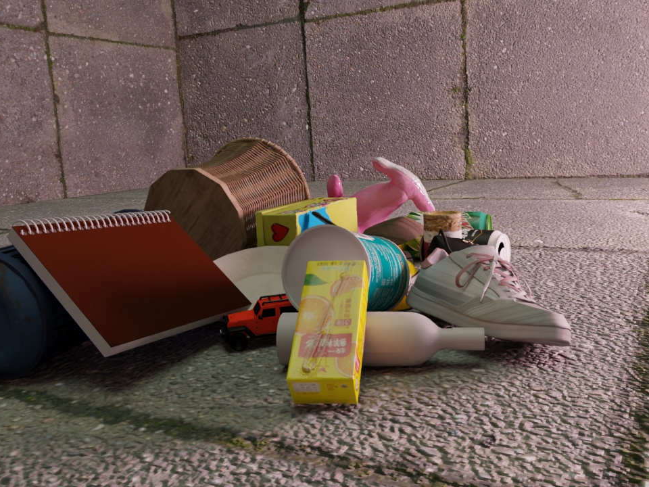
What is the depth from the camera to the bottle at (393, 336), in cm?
59.9
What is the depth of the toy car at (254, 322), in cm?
68.8
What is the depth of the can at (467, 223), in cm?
108.1
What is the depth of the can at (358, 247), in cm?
70.4
